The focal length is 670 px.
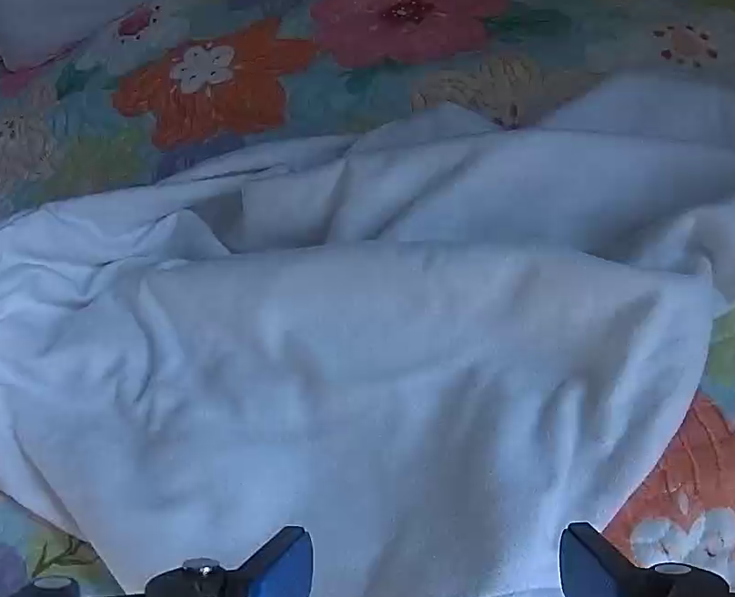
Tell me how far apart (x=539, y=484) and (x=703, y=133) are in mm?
220

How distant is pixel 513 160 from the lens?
0.326 m

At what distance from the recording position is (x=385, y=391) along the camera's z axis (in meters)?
0.321

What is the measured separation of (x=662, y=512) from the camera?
0.824 feet

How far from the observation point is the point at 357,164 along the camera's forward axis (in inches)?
14.00

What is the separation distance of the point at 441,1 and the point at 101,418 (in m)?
0.412

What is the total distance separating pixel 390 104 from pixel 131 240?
7.68 inches

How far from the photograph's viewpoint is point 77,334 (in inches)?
15.79

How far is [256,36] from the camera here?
1.799 ft

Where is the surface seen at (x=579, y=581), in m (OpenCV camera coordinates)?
(0.038, 0.051, 0.111)

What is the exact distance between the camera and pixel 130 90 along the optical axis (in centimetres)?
54.4

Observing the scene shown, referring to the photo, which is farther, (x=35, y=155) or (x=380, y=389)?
(x=35, y=155)

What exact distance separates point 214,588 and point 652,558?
0.685ft

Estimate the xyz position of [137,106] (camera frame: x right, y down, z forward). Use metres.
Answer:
(-0.196, -0.166, 0.542)

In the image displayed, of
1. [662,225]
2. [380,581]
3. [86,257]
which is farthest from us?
[86,257]

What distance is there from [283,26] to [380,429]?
0.386 metres

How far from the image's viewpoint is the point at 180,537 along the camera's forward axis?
0.304 metres

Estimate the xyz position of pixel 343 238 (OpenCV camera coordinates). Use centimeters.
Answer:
(-1.3, -3.1, 35.5)

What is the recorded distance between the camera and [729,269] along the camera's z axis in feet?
0.935

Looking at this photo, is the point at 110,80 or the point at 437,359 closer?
the point at 437,359

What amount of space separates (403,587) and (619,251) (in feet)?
0.607

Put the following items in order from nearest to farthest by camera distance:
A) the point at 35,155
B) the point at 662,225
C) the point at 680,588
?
the point at 680,588, the point at 662,225, the point at 35,155

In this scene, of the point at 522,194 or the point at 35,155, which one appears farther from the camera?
the point at 35,155
